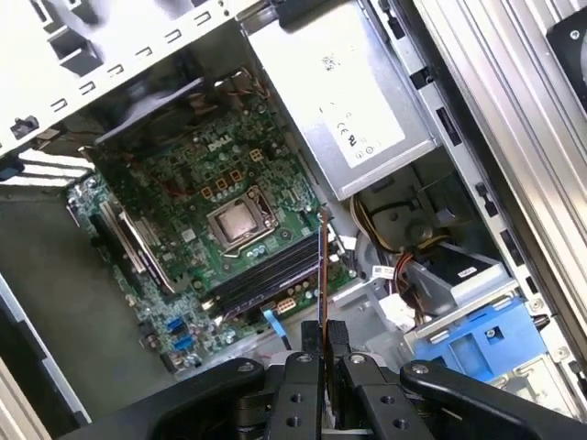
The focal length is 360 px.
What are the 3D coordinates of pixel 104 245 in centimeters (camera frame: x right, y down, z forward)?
(-21.4, 2.4, 40.5)

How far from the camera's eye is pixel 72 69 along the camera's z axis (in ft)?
1.238

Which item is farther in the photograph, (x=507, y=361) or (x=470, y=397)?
(x=507, y=361)

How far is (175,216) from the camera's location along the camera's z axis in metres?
0.402

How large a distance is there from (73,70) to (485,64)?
0.442 metres

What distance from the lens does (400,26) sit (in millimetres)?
232

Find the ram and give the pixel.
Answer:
[321, 269]

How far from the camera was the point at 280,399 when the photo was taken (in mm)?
90

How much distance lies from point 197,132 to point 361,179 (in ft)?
0.719

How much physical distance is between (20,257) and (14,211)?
0.051 meters

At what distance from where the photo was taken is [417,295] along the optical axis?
15.68 inches

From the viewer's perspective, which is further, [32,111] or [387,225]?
[387,225]

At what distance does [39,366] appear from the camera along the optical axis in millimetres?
257

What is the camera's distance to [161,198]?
40.1 centimetres

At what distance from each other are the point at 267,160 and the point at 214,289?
152 millimetres

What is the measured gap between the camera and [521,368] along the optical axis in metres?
0.256

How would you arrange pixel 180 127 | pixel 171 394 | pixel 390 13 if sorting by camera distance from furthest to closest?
pixel 180 127, pixel 390 13, pixel 171 394

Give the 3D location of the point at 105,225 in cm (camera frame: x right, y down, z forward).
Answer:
(-21.1, 0.1, 40.4)
